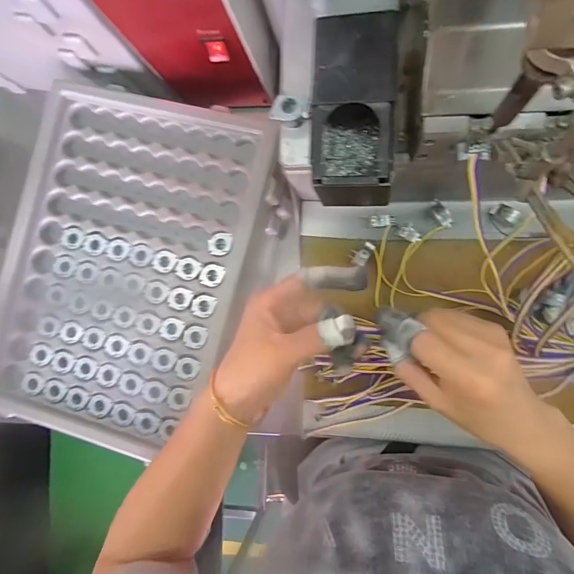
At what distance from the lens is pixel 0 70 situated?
0.504m

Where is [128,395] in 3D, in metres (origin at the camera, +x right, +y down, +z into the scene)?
(-0.179, 0.124, 0.418)

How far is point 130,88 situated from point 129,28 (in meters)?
0.135

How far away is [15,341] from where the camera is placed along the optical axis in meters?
0.452

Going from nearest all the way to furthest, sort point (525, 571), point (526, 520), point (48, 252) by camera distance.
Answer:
1. point (525, 571)
2. point (526, 520)
3. point (48, 252)

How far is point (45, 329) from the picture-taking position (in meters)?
0.442

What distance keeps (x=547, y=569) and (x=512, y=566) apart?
0.063ft

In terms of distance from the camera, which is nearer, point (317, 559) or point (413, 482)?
point (317, 559)

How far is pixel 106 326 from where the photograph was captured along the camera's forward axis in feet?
1.399

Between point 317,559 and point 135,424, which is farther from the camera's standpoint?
point 135,424

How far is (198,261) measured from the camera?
40.7cm

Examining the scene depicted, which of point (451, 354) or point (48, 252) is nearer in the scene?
point (451, 354)

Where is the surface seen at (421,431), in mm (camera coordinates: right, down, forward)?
(150, 160, 380)

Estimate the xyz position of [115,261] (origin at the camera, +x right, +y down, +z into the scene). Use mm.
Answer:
(-197, -31, 429)

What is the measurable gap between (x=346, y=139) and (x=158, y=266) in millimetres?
253

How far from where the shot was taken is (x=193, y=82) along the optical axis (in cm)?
41.9

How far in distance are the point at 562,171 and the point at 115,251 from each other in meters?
0.426

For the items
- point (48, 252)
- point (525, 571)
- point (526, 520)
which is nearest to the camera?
point (525, 571)

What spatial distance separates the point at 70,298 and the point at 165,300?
12.0 centimetres

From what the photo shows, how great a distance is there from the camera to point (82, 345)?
1.418 feet

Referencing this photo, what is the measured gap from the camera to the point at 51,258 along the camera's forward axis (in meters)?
0.448

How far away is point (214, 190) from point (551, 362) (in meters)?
0.383

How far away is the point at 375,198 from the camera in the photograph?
0.911 ft
